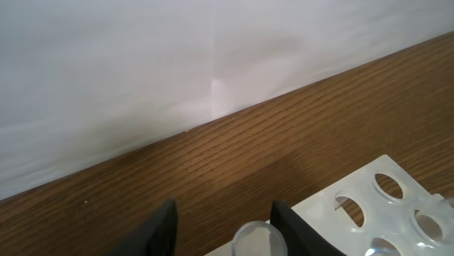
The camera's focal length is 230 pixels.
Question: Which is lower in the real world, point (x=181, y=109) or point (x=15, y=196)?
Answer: Point (x=15, y=196).

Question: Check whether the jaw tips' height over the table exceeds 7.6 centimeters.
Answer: Yes.

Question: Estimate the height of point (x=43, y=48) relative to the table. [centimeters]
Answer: Approx. 12.7 centimeters.

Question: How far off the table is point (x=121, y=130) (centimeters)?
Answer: Approx. 3.4 centimeters.

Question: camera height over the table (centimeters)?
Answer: Approx. 20.8 centimeters.

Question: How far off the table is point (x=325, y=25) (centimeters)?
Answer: Approx. 8.3 centimeters.

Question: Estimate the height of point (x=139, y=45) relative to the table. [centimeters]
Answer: Approx. 11.4 centimeters.

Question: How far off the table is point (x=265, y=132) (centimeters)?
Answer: Approx. 0.0 centimeters.

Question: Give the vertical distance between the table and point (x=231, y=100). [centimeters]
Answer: Approx. 2.2 centimeters.

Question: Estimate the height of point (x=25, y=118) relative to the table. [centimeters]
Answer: Approx. 8.0 centimeters.

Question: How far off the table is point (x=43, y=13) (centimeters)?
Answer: Approx. 14.7 centimeters.

